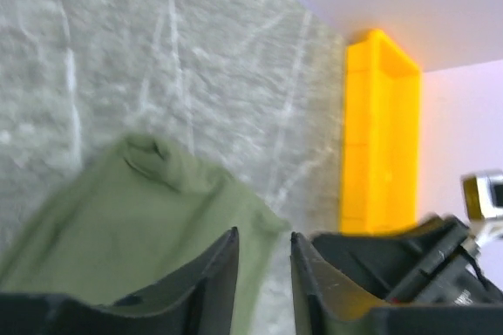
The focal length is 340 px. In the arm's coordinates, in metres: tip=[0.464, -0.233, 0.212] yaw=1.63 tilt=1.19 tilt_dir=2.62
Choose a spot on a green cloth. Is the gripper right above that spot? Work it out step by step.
Green cloth: at (148, 208)
Spot straight below the gripper: (86, 220)
Error right in the image ≈ 0.044 m
Error up in the image ≈ 0.008 m
Image right, in the arm's axes = (cos(yaw), sin(yaw)) = (cos(1.63), sin(1.63)) = (-0.059, 0.998)
Image up, in the arm's axes = (-sin(yaw), cos(yaw)) = (-0.998, -0.059)
Move = error right * image right + error up * image up = 0.044 * (-0.059, 0.998) + 0.008 * (-0.998, -0.059) = (-0.011, 0.043) m
New position = tip + move = (0.464, -0.233) + (-0.011, 0.043) = (0.453, -0.190) m
Length of the move = sqrt((-0.011)^2 + 0.043^2) = 0.044 m
Lined up (within 0.02 m)? 0.044 >= 0.02, so no
